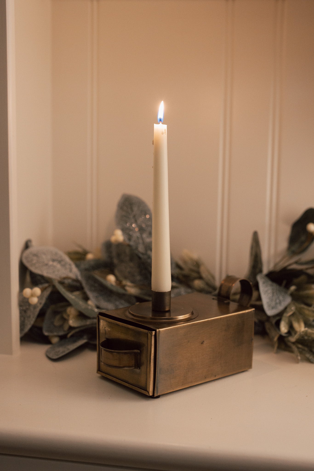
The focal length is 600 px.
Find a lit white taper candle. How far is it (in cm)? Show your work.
Pixel: (160, 211)
Edge pixels: (161, 102), (161, 292)
Size in the image = 292 - 102 = 190 px
Physical size ≈ 19.7 cm
Depth = focal length * physical size / size in the image = 600 * 19.7 / 190 = 62.2 cm
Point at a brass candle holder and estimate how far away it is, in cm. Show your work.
Pixel: (177, 340)
Edge pixels: (97, 358), (252, 323)
Size in the image = sqrt((252 - 97)^2 + (358 - 323)^2) = 159 px
Physical size ≈ 16.9 cm
Depth = focal length * physical size / size in the image = 600 * 16.9 / 159 = 63.8 cm
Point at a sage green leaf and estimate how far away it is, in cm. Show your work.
Pixel: (136, 226)
Edge pixels: (125, 194), (149, 268)
Size in the image = sqrt((149 - 125)^2 + (268 - 194)^2) = 78 px
Physical size ≈ 10.8 cm
Depth = focal length * physical size / size in the image = 600 * 10.8 / 78 = 83.1 cm
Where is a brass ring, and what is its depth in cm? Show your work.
Pixel: (229, 286)
Edge pixels: (220, 284), (252, 294)
Size in the image = sqrt((252 - 220)^2 + (294 - 284)^2) = 34 px
Physical size ≈ 4.0 cm
Depth = focal length * physical size / size in the image = 600 * 4.0 / 34 = 70.6 cm
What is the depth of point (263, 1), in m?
0.860
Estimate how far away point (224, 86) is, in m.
0.883
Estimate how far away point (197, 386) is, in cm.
64.2
